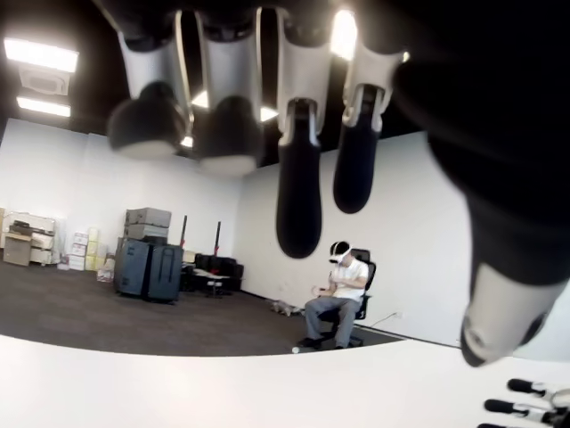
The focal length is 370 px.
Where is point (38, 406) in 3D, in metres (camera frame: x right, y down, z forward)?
(-0.222, 0.167, 0.236)

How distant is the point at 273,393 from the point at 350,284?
131.43 inches

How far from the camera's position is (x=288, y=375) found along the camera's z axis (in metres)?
0.53

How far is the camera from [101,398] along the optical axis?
30.6 cm

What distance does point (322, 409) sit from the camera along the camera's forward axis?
402mm

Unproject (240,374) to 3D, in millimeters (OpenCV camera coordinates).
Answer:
(-63, 221, 498)

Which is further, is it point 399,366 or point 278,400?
point 399,366

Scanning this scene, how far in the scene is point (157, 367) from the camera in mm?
447

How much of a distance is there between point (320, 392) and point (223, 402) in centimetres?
15.0

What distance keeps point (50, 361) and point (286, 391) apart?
0.31 m

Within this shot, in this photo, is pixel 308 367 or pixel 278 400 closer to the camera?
pixel 278 400

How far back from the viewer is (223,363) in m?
0.54

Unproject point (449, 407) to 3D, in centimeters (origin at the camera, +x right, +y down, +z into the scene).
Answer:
(23.3, 26.1, 42.7)

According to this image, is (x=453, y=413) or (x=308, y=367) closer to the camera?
(x=453, y=413)

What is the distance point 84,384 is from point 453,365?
0.69m

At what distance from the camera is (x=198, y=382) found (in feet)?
1.42

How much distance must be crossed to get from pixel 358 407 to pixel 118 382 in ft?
0.97

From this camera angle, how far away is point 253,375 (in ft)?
1.65

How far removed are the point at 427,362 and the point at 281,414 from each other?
1.503 feet

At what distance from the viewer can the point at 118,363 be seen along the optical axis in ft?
1.39

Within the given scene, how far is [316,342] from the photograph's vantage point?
10.852ft
